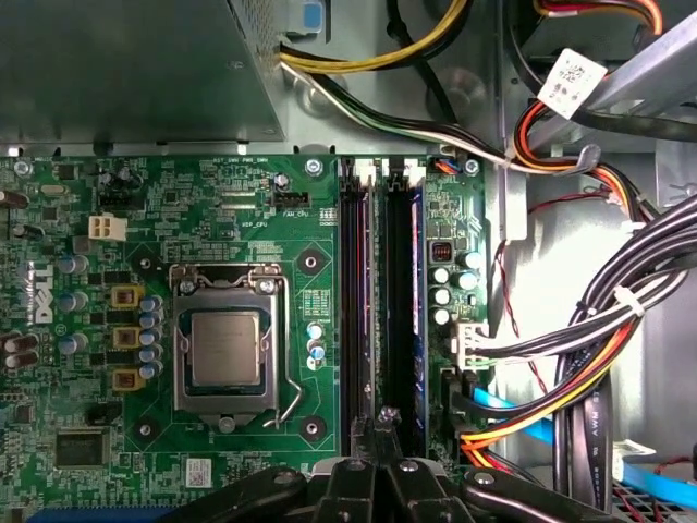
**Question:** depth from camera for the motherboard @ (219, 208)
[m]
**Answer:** 0.196 metres or so.

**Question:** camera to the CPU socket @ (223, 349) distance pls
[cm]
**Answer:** 18.9 centimetres from the camera.

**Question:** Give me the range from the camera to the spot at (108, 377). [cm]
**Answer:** I'd estimate 19.3 centimetres.

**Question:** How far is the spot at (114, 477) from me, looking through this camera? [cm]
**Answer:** I'd estimate 19.2 centimetres.

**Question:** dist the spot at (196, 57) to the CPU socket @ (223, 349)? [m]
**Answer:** My estimate is 0.116 metres.

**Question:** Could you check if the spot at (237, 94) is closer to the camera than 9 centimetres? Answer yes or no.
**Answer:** No

